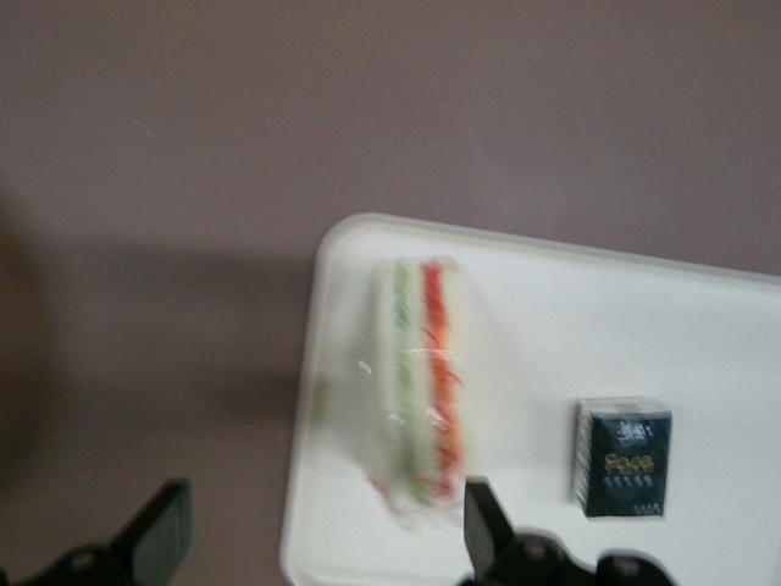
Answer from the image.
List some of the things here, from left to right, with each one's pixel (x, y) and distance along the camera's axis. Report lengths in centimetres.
1. wrapped sandwich: [416, 459]; 23.5 cm
2. white tray: [557, 325]; 31.3 cm
3. small dark box: [622, 443]; 29.5 cm

